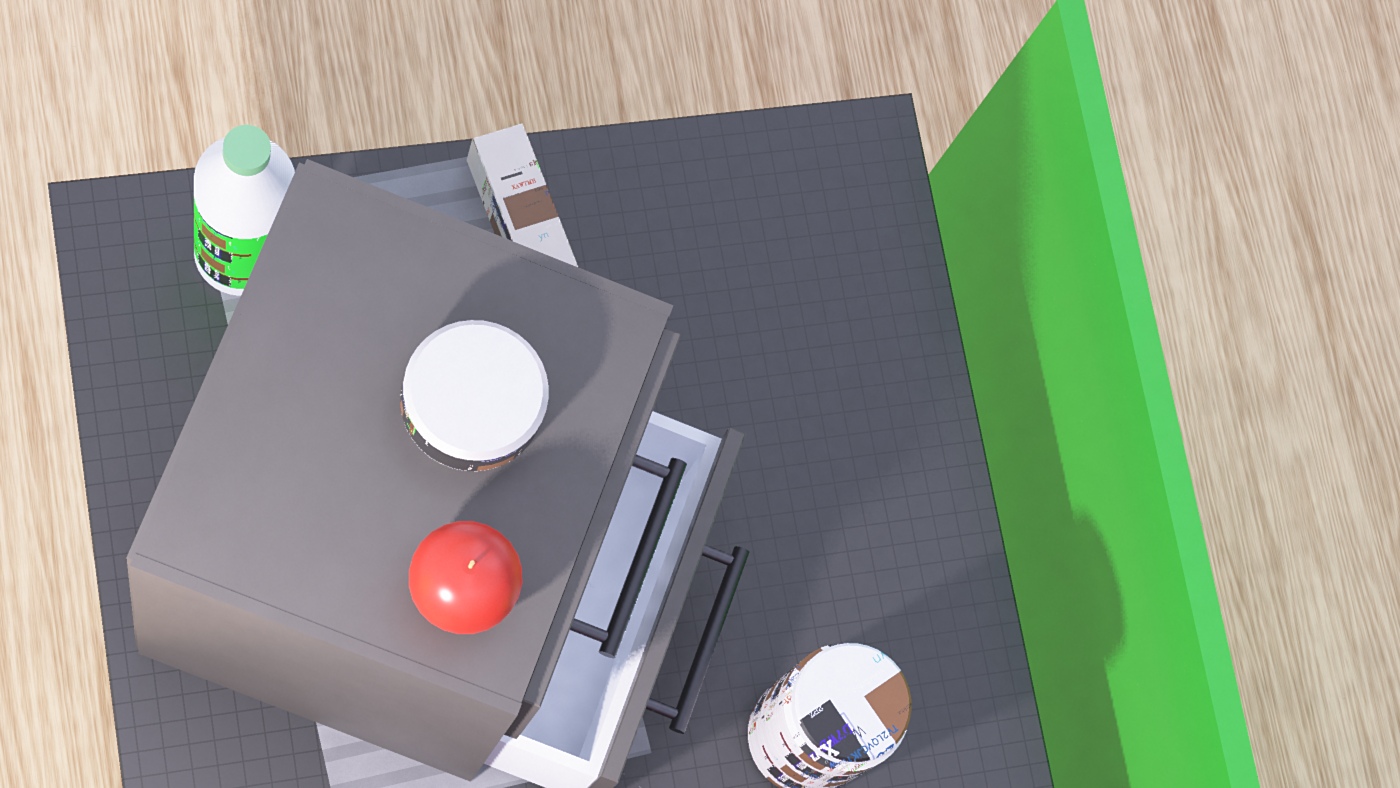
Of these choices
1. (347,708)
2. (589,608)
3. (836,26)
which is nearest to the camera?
(347,708)

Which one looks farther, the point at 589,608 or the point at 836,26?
the point at 836,26

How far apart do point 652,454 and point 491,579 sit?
0.360 m

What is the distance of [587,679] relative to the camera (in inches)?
74.32

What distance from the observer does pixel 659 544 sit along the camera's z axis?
1907mm

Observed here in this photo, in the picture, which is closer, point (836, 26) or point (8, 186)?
point (8, 186)

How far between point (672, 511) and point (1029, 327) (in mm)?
355

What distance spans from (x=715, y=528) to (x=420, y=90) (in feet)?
2.762

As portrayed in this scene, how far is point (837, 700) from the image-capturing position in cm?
177.3

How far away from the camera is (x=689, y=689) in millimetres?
1830

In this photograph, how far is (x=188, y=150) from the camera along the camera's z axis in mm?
2583

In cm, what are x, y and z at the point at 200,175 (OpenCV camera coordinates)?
(-32.3, -14.1, 178.8)

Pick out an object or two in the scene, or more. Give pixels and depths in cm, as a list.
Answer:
- bottle (236, 204): 177.6 cm

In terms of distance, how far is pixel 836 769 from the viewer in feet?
5.843

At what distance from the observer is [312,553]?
1.603 m

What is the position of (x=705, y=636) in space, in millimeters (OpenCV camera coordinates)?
(4, 162, 1842)

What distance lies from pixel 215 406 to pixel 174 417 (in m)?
0.292

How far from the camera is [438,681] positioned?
5.235ft
